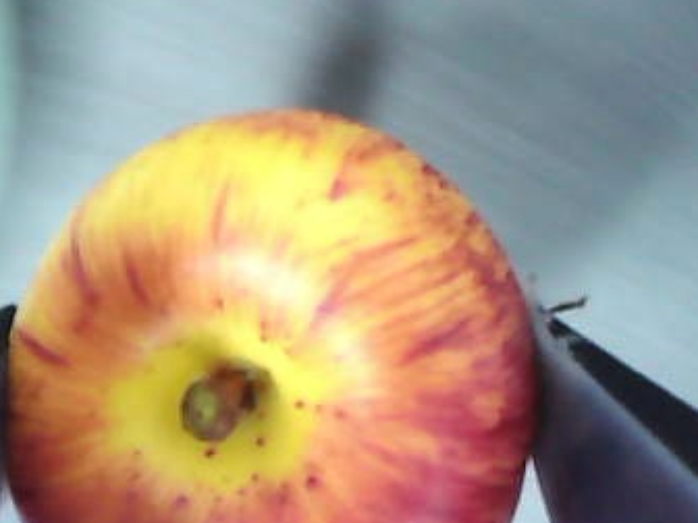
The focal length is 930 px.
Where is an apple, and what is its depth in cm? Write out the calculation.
Position in the image: (275, 372)
Edge pixels: (9, 381), (534, 381)
Size in pixels = 534 - 9 = 525 px
Physical size ~ 6.4 cm
Distance = focal length * physical size / size in pixels = 930 * 6.4 / 525 = 11.3 cm
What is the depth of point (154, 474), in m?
0.11
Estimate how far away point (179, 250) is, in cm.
11.0
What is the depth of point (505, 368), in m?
0.11
